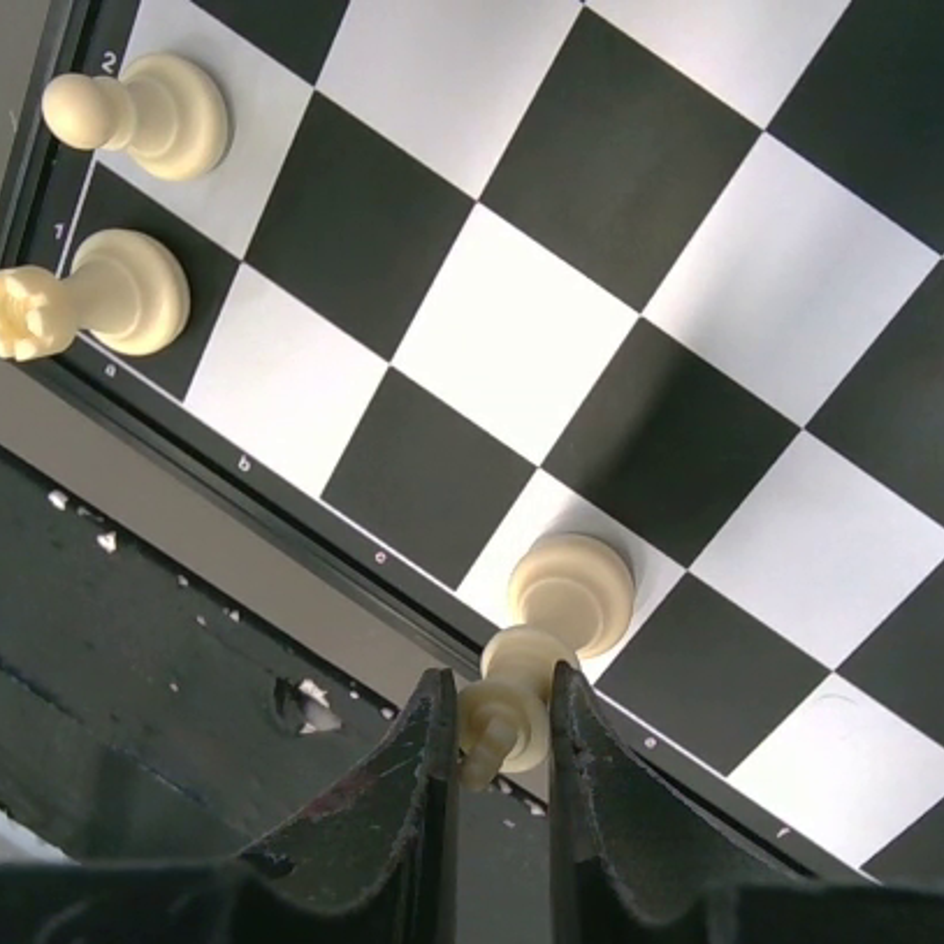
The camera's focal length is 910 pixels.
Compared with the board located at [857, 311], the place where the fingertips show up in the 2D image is lower.
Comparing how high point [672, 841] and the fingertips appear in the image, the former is lower.
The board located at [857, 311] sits 0.085 m from the gripper's fingertips.
